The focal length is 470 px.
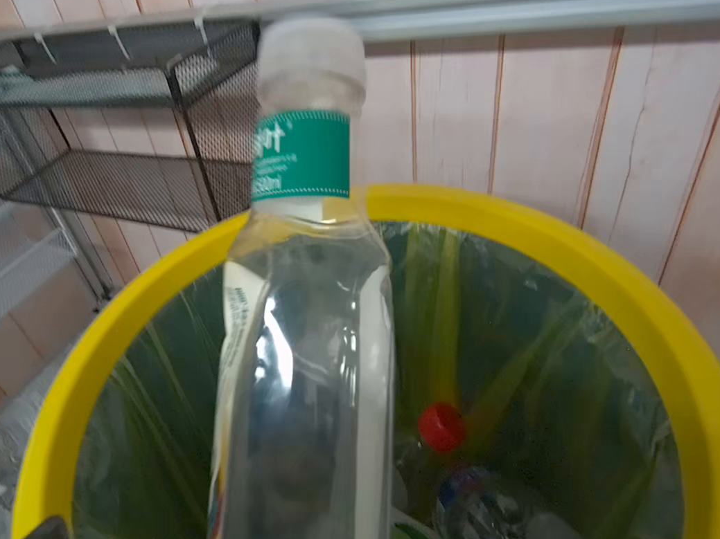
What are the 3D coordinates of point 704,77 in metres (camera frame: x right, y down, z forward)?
(0.223, -0.118, 0.344)

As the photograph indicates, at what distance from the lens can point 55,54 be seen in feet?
1.498

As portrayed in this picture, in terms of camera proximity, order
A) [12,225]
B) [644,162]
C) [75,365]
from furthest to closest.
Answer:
[12,225] → [644,162] → [75,365]

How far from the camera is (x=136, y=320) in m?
0.245

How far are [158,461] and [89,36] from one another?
40.0 cm

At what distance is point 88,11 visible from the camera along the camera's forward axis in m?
0.469

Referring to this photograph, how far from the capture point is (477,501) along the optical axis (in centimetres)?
30.9

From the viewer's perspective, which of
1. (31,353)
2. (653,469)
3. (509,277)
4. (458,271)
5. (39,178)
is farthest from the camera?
(31,353)

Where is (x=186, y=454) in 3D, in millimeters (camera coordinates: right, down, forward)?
(-109, 108, 275)

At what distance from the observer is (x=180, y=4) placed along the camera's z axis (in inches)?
17.15

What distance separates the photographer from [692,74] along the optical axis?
1.133 ft

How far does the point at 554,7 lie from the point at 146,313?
1.001ft

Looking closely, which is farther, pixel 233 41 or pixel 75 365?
pixel 233 41

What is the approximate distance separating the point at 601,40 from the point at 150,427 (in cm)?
37.8

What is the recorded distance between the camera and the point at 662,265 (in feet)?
1.404

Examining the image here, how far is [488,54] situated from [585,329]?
234mm

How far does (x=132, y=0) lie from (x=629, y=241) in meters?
0.511

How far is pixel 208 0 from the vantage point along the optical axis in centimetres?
42.5

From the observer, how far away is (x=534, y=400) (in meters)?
0.271

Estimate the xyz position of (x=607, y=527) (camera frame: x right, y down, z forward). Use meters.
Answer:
(0.096, 0.096, 0.198)

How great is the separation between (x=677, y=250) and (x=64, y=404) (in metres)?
0.452

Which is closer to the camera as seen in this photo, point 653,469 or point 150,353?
point 653,469

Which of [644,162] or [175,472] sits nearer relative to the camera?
[175,472]
